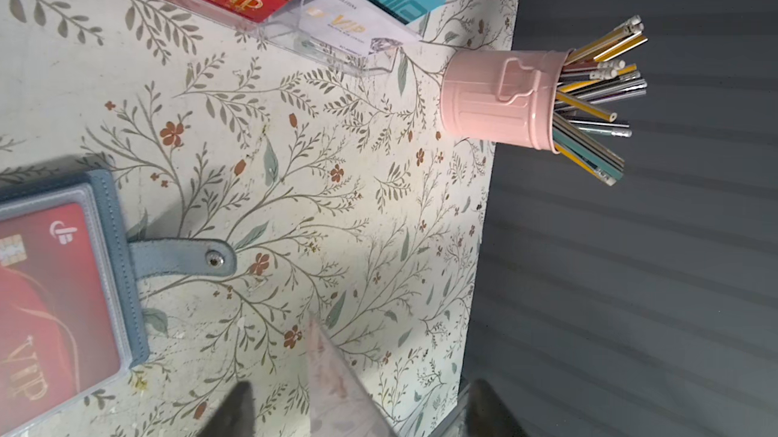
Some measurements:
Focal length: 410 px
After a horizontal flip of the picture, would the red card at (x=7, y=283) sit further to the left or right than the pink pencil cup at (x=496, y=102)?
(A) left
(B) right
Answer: B
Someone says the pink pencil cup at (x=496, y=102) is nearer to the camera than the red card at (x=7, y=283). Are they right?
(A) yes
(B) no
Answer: B
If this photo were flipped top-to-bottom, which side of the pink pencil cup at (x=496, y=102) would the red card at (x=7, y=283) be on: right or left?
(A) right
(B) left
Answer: B
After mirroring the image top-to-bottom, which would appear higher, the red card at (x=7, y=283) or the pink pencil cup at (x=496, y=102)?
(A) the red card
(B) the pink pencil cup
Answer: A
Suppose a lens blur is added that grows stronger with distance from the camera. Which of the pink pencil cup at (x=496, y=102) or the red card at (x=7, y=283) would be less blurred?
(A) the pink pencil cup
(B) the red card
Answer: B
